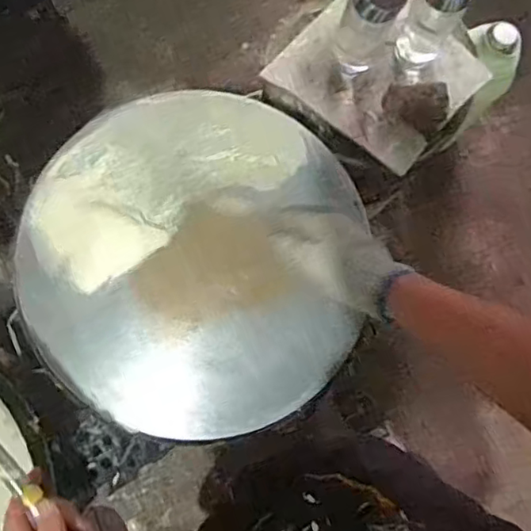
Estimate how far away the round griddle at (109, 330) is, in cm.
66.4
